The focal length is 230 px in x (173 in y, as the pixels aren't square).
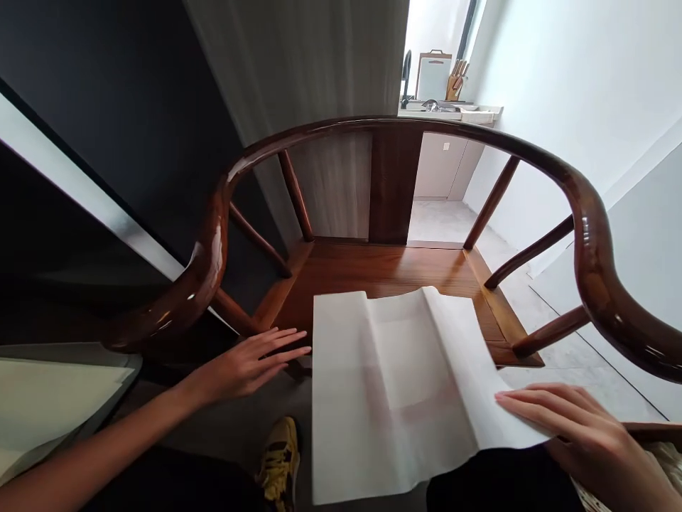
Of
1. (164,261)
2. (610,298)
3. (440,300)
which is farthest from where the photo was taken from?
(440,300)

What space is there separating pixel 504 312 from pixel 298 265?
0.53 meters

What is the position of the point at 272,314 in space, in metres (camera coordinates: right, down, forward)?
(-0.146, 0.171, 0.516)

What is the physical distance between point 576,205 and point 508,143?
22.4 centimetres

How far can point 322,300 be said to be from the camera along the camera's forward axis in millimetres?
477

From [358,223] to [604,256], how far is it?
0.64 meters

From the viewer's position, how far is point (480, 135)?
0.46 m

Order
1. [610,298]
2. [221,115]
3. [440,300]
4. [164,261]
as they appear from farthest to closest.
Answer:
[221,115], [440,300], [164,261], [610,298]

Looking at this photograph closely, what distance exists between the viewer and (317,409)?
331mm

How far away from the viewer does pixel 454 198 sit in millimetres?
2067

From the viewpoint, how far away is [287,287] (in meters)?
0.58

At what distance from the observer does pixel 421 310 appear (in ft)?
1.51

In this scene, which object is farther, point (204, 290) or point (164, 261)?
point (164, 261)

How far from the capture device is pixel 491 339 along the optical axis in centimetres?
40.7

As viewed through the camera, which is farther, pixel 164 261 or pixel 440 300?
pixel 440 300

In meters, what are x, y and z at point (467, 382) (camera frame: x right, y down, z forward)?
(0.157, 0.208, 0.259)

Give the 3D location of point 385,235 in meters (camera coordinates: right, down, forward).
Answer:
(0.141, -0.085, 0.692)

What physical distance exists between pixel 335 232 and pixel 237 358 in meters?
0.60

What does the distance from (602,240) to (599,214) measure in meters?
0.07

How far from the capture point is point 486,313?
46.4 cm

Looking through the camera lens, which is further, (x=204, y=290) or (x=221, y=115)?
(x=221, y=115)

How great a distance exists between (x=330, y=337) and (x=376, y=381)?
0.379ft

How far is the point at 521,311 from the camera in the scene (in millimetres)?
1076
